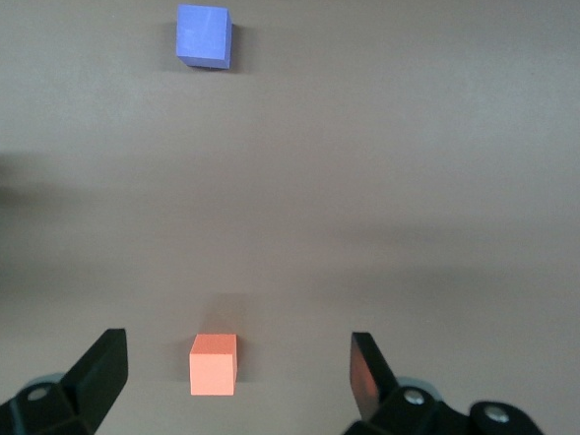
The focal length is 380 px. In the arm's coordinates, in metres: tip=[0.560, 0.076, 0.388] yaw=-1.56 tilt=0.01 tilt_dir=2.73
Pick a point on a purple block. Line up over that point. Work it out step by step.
Purple block: at (205, 36)
Spot straight below the gripper: (258, 206)
Error right in the picture ≈ -0.063 m
Error up in the picture ≈ 0.219 m
Picture right, in the arm's axes = (cos(yaw), sin(yaw)) = (cos(-1.56), sin(-1.56)) = (0.011, -1.000)
Picture up, in the arm's axes = (-sin(yaw), cos(yaw)) = (1.000, 0.011)
Move = error right × picture right + error up × picture up = -0.063 × (0.011, -1.000) + 0.219 × (1.000, 0.011) = (0.218, 0.065) m
Target = tip + move = (0.560, 0.076) + (0.218, 0.065) = (0.778, 0.141) m
Length of the move = √(0.218² + 0.065²) = 0.227 m
Lined up before moving (within 0.02 m)? 0.227 ≥ 0.02, so no
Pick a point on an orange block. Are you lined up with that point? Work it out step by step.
Orange block: at (215, 364)
Spot straight below the gripper: (258, 206)
Error right in the picture ≈ -0.062 m
Error up in the picture ≈ -0.214 m
Picture right, in the arm's axes = (cos(yaw), sin(yaw)) = (cos(-1.56), sin(-1.56)) = (0.011, -1.000)
Picture up, in the arm's axes = (-sin(yaw), cos(yaw)) = (1.000, 0.011)
Move = error right × picture right + error up × picture up = -0.062 × (0.011, -1.000) + (-0.214) × (1.000, 0.011) = (-0.215, 0.060) m
Target = tip + move = (0.560, 0.076) + (-0.215, 0.060) = (0.345, 0.136) m
Length of the move = √((-0.215)² + 0.060²) = 0.223 m
Lined up (within 0.02 m)? 0.223 ≥ 0.02, so no
